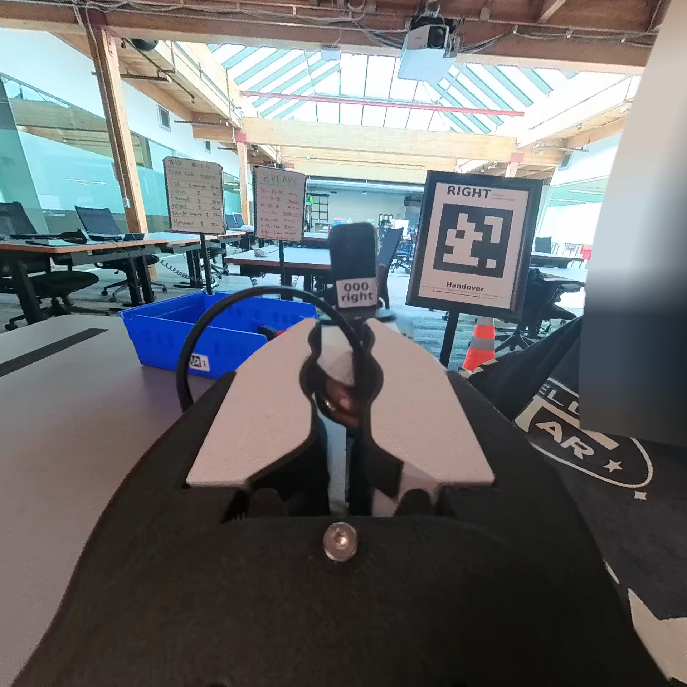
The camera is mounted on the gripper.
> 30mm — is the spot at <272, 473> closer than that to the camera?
no
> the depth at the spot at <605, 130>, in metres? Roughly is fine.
about 4.85m
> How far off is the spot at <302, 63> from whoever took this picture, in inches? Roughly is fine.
about 194in
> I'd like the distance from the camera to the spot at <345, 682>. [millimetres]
about 36mm
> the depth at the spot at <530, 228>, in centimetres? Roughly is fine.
about 62cm
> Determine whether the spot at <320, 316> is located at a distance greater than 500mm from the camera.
no
